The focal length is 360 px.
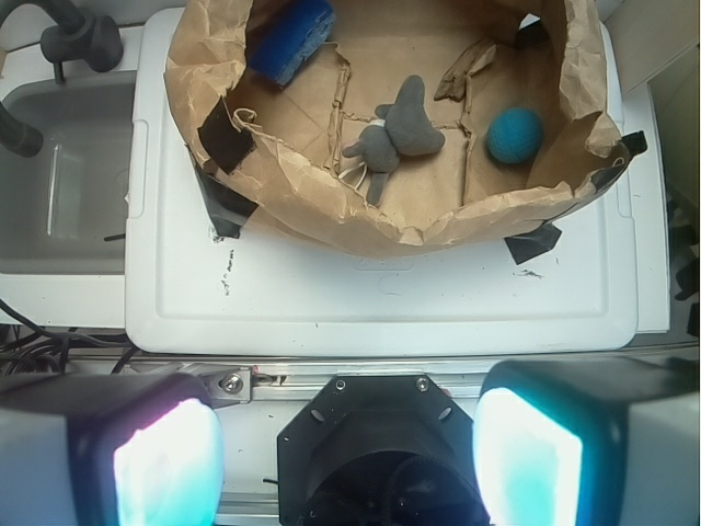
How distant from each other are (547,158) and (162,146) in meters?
0.289

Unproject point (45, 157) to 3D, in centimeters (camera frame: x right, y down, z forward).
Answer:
(-27.8, -10.7, 32.6)

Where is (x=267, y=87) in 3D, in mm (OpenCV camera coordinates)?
(-53, -147, 288)

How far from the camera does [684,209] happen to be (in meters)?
0.274

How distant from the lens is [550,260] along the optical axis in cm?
27.5

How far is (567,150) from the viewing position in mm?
204

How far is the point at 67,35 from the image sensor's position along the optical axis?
27.2 cm

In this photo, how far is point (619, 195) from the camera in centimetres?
27.7

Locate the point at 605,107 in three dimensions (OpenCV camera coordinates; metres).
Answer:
(0.142, -0.084, 0.176)

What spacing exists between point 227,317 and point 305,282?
66mm

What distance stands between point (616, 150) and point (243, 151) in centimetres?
17.5

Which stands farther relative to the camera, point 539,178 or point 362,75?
point 362,75

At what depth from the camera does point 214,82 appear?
0.573 ft

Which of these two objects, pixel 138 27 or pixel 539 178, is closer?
pixel 539 178

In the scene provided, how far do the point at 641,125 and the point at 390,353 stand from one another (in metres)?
0.286

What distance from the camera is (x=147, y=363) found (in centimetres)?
28.3

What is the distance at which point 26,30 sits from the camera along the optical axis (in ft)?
0.969

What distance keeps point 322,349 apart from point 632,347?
0.248 m

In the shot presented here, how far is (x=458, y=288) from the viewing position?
27.5 centimetres

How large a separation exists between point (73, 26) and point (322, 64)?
20.8 cm
